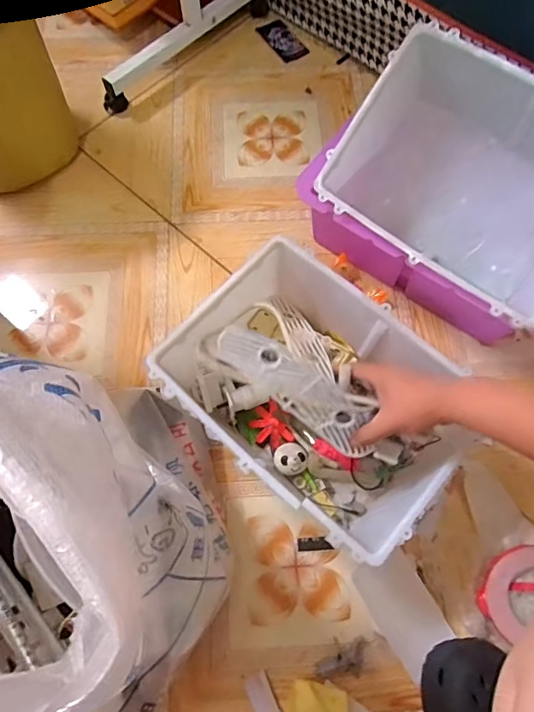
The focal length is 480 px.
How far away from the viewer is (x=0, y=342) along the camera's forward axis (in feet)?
2.34

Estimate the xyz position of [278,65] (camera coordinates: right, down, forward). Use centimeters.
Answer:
(2.2, -55.5, 91.9)

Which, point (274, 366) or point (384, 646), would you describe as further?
point (384, 646)

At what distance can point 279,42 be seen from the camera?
931mm

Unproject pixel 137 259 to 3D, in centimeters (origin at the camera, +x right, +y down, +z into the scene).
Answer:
(-20.7, -15.4, 76.7)

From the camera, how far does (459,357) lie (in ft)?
2.34

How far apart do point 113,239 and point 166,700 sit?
64.2 cm

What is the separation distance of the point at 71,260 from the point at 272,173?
365 mm

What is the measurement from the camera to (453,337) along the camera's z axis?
72.4 cm

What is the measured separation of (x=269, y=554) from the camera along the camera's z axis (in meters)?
0.61

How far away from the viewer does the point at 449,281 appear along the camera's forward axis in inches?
24.15

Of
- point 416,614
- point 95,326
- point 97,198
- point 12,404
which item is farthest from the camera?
point 97,198

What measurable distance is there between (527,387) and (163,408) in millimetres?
414

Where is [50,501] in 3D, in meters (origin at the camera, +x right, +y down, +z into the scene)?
(-0.085, 0.057, 0.189)

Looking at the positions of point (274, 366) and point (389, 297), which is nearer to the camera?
point (274, 366)

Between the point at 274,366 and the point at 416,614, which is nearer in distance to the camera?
the point at 274,366

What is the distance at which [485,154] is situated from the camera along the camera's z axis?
685mm

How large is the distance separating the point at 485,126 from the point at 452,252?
0.18 metres

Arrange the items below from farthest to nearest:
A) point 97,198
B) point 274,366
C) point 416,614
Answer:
point 97,198 → point 416,614 → point 274,366

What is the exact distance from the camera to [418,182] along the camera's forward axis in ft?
2.36

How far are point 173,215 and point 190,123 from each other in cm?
19.1

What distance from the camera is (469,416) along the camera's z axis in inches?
17.94

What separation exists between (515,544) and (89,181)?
0.84 m
